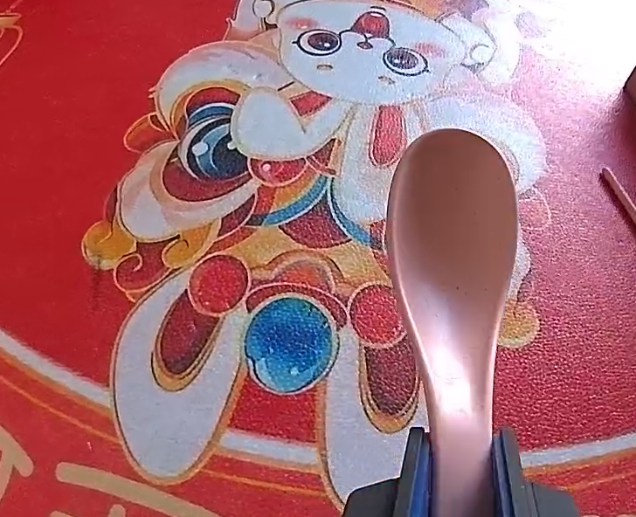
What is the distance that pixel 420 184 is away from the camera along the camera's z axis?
0.463 ft

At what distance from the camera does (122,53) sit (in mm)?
291

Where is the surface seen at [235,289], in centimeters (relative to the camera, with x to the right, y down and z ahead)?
(-3.3, 1.2, 21.0)

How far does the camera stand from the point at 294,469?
0.17 meters

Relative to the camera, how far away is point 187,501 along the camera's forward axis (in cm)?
16.4

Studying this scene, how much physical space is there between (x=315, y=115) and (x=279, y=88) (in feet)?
0.10

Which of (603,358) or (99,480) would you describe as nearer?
(99,480)

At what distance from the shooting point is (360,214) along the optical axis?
23.4 centimetres

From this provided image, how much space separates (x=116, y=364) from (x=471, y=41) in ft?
0.93

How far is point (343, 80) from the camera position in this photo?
11.29 inches

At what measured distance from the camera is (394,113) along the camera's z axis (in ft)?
0.90

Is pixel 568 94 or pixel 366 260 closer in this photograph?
pixel 366 260

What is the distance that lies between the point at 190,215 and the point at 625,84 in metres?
0.30

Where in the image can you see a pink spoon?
[453, 265]

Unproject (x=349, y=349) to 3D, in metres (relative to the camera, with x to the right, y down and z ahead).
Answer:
(0.011, 0.034, 0.198)

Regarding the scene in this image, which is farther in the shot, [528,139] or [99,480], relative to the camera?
[528,139]

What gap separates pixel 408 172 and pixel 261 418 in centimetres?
9.8

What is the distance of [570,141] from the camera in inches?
10.94
